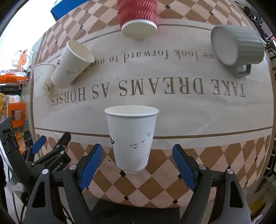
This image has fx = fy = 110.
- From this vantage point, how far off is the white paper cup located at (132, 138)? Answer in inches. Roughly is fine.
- About 5 inches from the camera.
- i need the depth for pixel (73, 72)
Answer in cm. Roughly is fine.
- Looks like 16 centimeters.
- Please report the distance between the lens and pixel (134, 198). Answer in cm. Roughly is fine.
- Around 21 centimeters.
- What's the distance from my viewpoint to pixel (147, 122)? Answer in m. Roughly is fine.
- Approximately 0.12 meters.
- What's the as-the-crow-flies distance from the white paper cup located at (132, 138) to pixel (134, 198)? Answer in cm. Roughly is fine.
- Roughly 19 centimeters.
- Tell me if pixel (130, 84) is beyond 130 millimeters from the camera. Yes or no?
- yes
